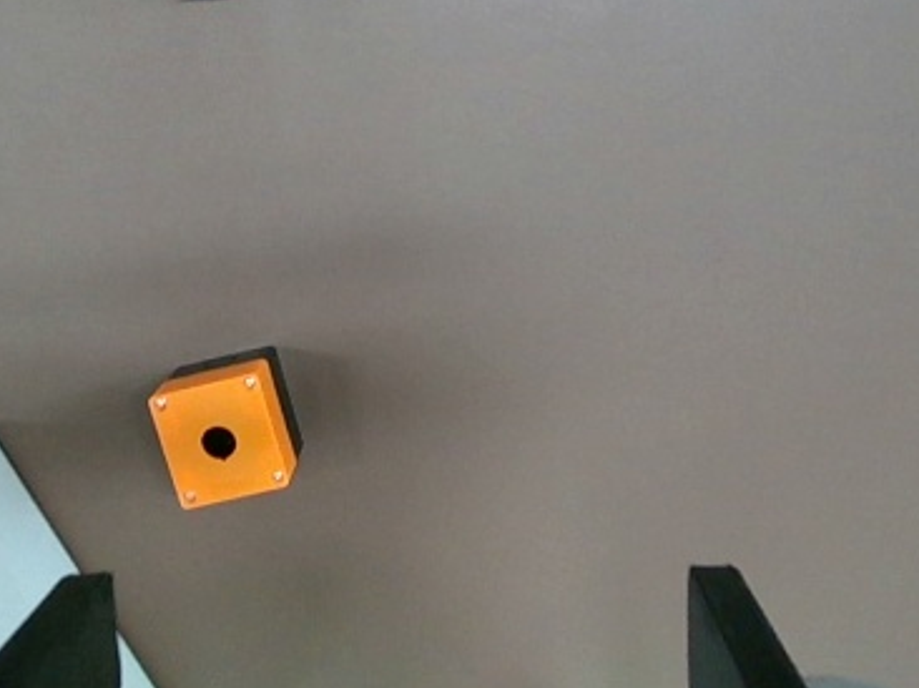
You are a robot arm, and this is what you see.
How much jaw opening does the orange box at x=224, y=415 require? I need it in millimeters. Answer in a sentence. A gripper closing on the orange box at x=224, y=415 needs an opening of about 85mm.
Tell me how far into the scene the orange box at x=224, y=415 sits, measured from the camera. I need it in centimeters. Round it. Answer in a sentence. In camera coordinates, the orange box at x=224, y=415 has a depth of 61cm.
